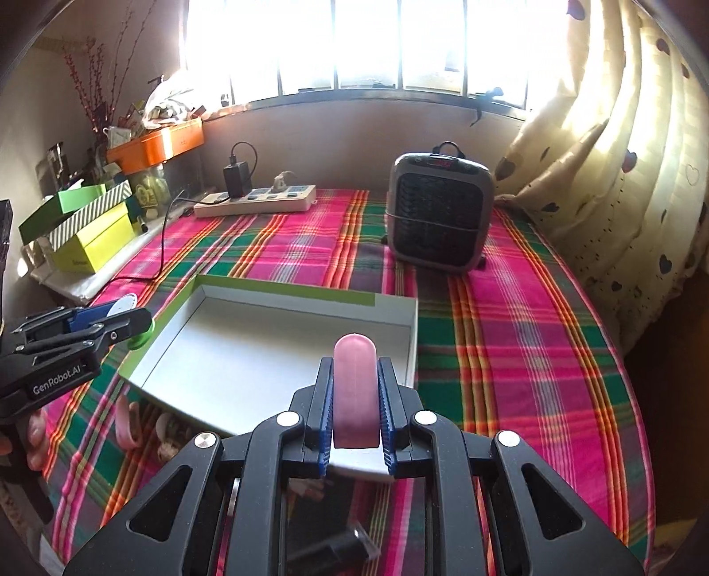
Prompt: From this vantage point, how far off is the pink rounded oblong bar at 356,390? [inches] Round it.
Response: 4

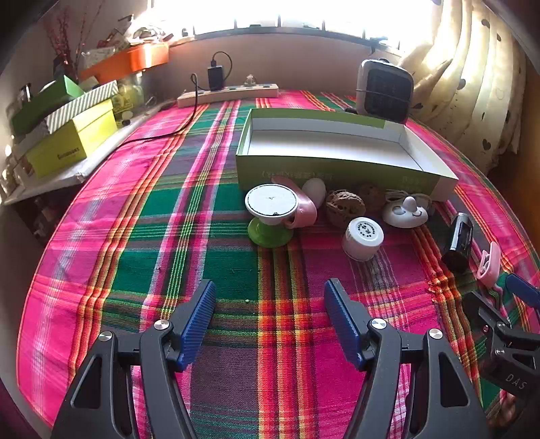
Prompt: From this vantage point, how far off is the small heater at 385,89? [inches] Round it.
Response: 11

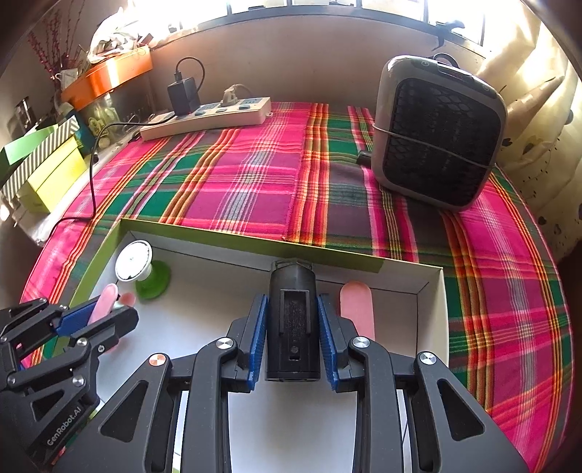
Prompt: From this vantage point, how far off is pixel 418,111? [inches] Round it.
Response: 5

